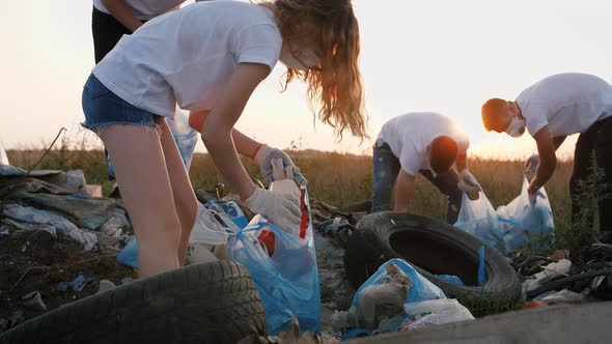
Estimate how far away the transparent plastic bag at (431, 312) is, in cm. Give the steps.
Endpoints: (398, 329), (474, 317)
Real span ~ 32.9 cm
Span in the image = sqrt((474 - 398)**2 + (329 - 317)**2) = 77 px
Focal length ~ 700 px
Distance from the camera = focal length * real span / span in the image = 700 * 32.9 / 77 = 299.1 cm
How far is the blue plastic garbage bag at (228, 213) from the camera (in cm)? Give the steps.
Endpoints: (208, 201), (246, 225)
Real span ~ 27.6 cm
Span in the image = sqrt((246 - 208)**2 + (225 - 201)**2) = 45 px
Distance from the camera = focal length * real span / span in the image = 700 * 27.6 / 45 = 429.3 cm
